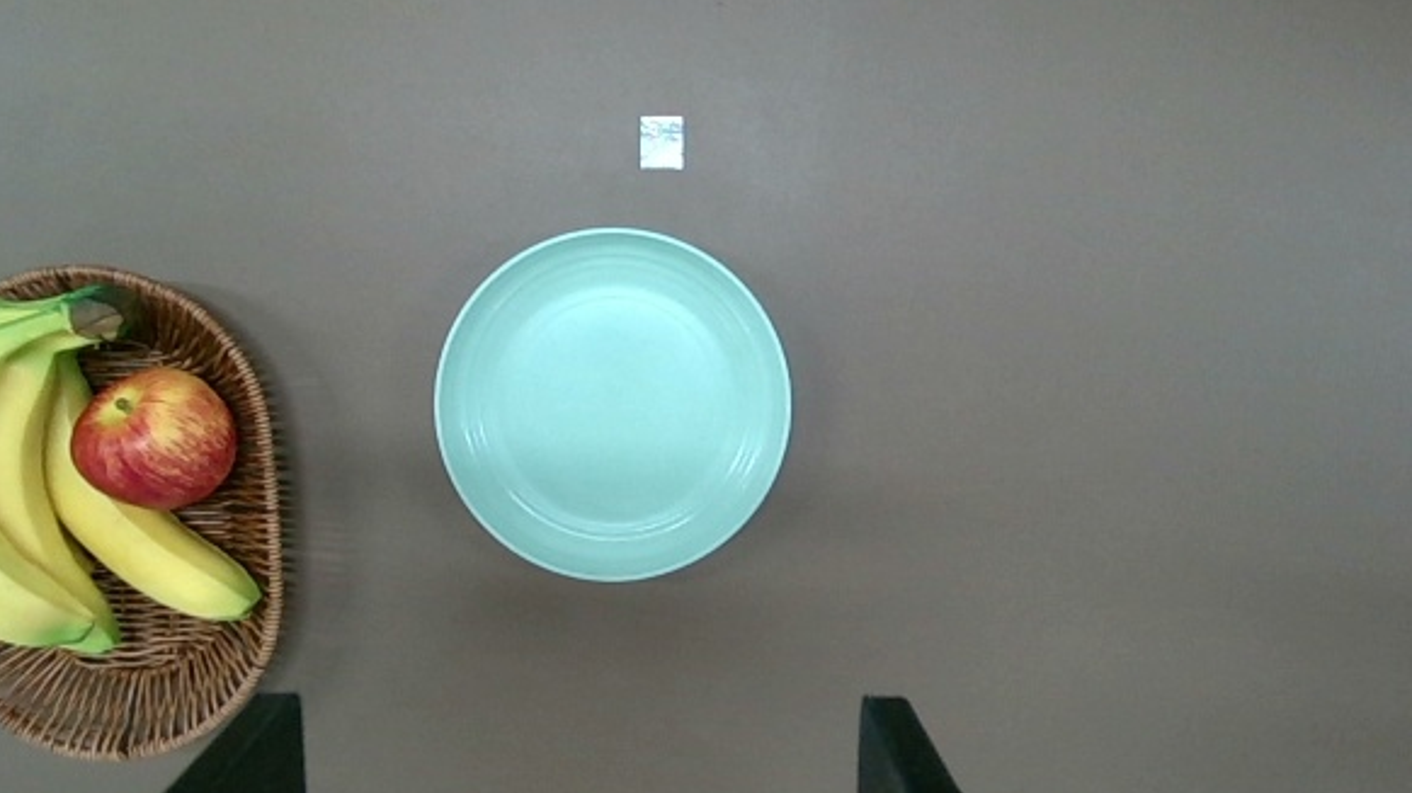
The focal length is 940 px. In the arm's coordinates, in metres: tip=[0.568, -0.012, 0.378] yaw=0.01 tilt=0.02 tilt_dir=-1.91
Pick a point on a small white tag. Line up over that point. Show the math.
Small white tag: pixel (661, 129)
Going straight down, the gripper lands at: (631, 395)
Error right in the image ≈ 0.020 m
Error up in the image ≈ 0.152 m
Image right, in the arm's axes = (cos(yaw), sin(yaw)) = (cos(0.01), sin(0.01)) = (1.000, 0.010)
Image up, in the arm's axes = (-sin(yaw), cos(yaw)) = (-0.010, 1.000)
Move = error right · image right + error up · image up = 0.020 · (1.000, 0.010) + 0.152 · (-0.010, 1.000) = (0.018, 0.152) m
New position = tip + move = (0.568, -0.012) + (0.018, 0.152) = (0.586, 0.140) m
Length of the move = √(0.018² + 0.152²) = 0.153 m
Lined up to begin with (within 0.02 m)? 0.153 ≥ 0.02, so no
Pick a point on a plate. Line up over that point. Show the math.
Plate: pixel (612, 374)
Going straight down, the gripper lands at: (631, 395)
Error right in the image ≈ -0.010 m
Error up in the image ≈ 0.012 m
Image right, in the arm's axes = (cos(yaw), sin(yaw)) = (cos(0.01), sin(0.01)) = (1.000, 0.010)
Image up, in the arm's axes = (-sin(yaw), cos(yaw)) = (-0.010, 1.000)
Move = error right · image right + error up · image up = -0.010 · (1.000, 0.010) + 0.012 · (-0.010, 1.000) = (-0.010, 0.012) m
New position = tip + move = (0.568, -0.012) + (-0.010, 0.012) = (0.558, 0.000) m
Length of the move = √((-0.010)² + 0.012²) = 0.016 m
Lined up to begin with (within 0.02 m)? 0.016 < 0.02, so yes
